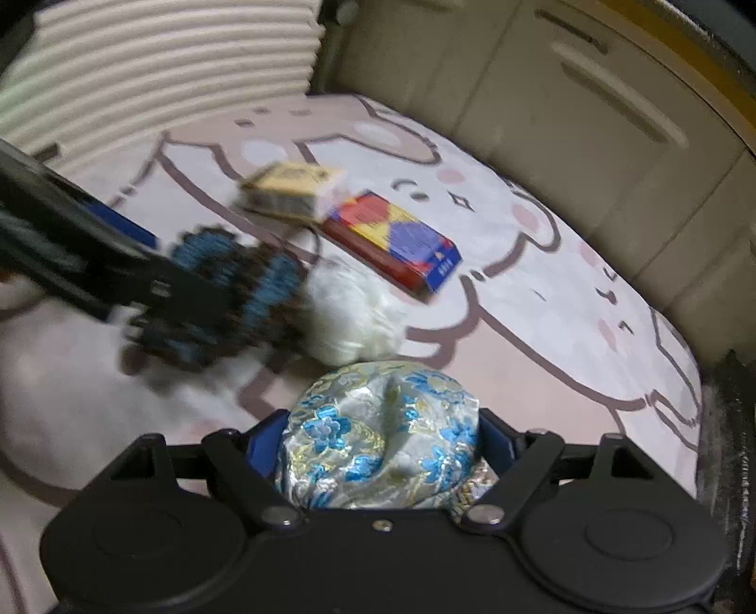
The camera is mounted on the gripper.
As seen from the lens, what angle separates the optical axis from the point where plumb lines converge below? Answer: 42 deg.
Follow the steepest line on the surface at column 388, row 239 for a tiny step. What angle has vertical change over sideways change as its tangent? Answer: 3 deg.
